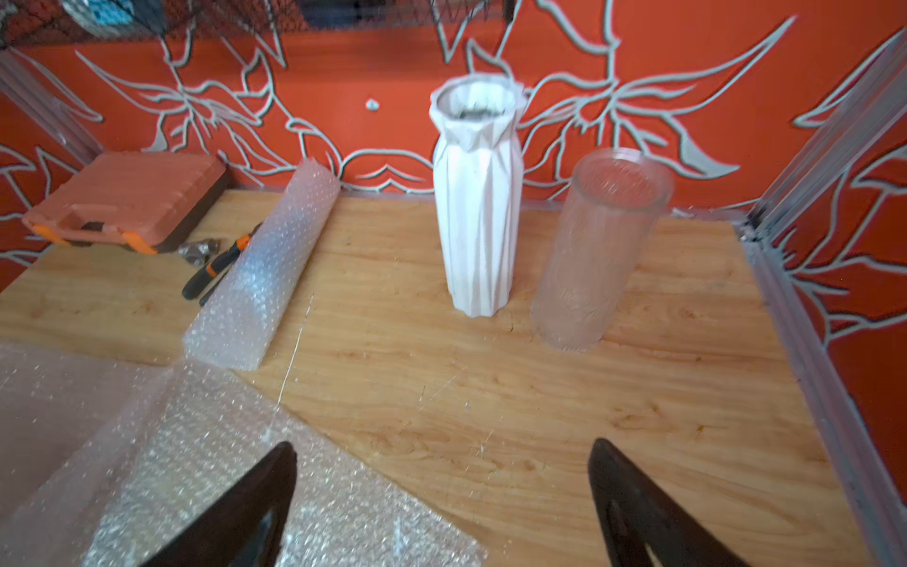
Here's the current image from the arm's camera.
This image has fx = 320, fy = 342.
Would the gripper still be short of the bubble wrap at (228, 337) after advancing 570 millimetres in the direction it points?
No.
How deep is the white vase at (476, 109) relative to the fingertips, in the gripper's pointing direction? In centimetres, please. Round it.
23
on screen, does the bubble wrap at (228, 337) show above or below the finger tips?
Above.
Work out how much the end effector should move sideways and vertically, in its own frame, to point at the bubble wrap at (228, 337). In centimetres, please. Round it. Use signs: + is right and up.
-25, -13
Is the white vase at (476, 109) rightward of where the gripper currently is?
Yes.
